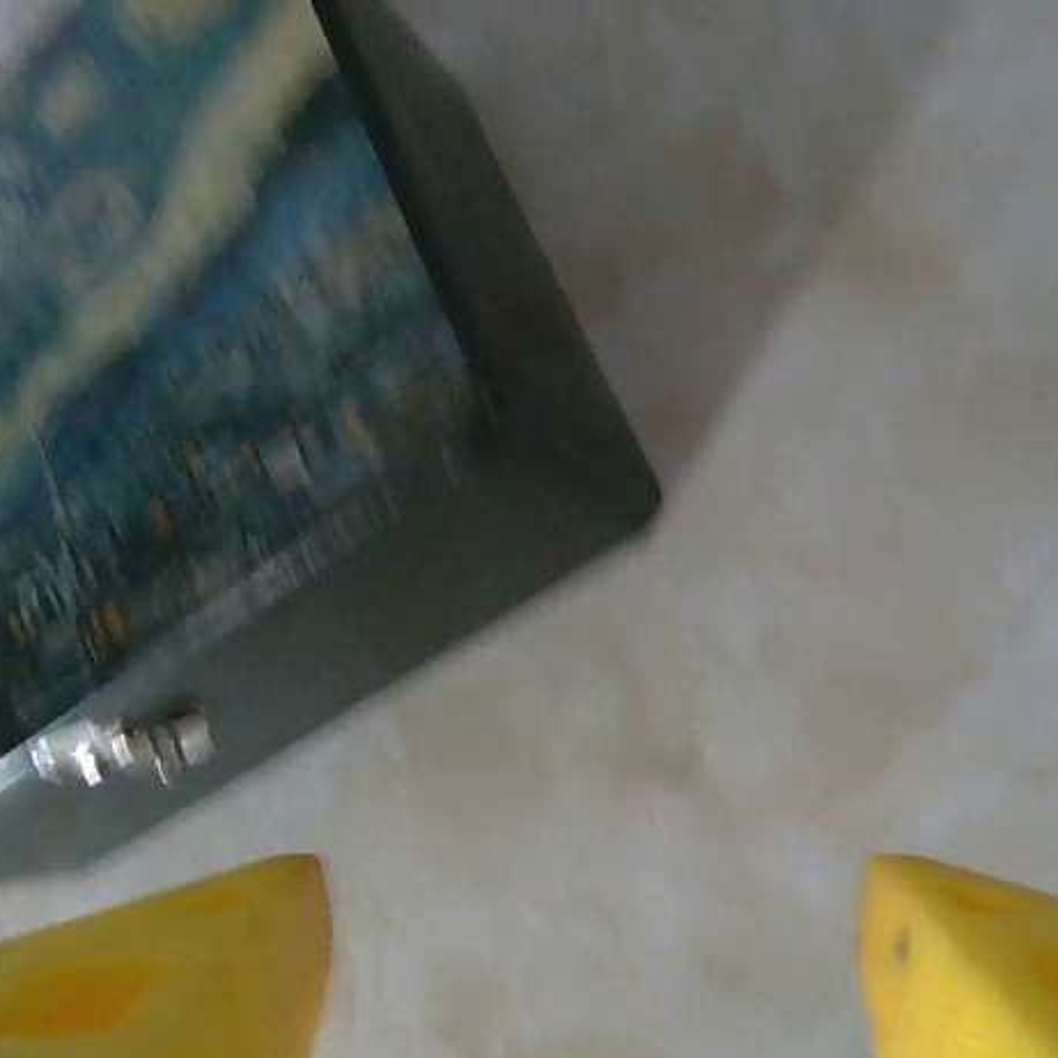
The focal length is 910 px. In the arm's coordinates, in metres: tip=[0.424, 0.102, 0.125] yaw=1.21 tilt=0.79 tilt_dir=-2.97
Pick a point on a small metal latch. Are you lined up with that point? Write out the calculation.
Small metal latch: pixel (88, 751)
Going straight down, the gripper lands at: (837, 822)
Gap right in the picture: about -0.135 m
Gap up in the picture: about 0.015 m
Picture right, in the arm's axes = (cos(yaw), sin(yaw)) = (cos(1.21), sin(1.21)) = (0.353, 0.936)
Picture up, in the arm's axes = (-sin(yaw), cos(yaw)) = (-0.936, 0.353)
Move = gap right * picture right + gap up * picture up = -0.135 * (0.353, 0.936) + 0.015 * (-0.936, 0.353) = (-0.062, -0.121) m
Goal = tip + move = (0.424, 0.102) + (-0.062, -0.121) = (0.362, -0.019) m
Distance to move = sqrt((-0.062)^2 + (-0.121)^2) = 0.136 m
Lined up (within 0.02 m)? 0.136 >= 0.02, so no
